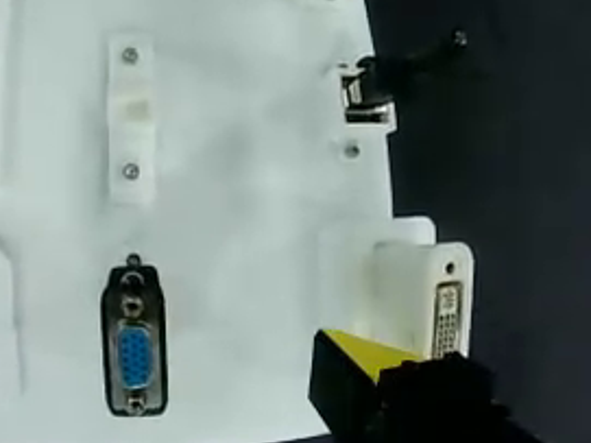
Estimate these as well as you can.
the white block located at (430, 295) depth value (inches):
4.3
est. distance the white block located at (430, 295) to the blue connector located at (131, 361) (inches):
2.9
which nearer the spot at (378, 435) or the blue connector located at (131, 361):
spot at (378, 435)
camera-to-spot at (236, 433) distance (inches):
6.0
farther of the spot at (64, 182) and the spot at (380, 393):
spot at (64, 182)
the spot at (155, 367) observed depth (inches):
4.1
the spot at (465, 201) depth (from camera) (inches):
7.4
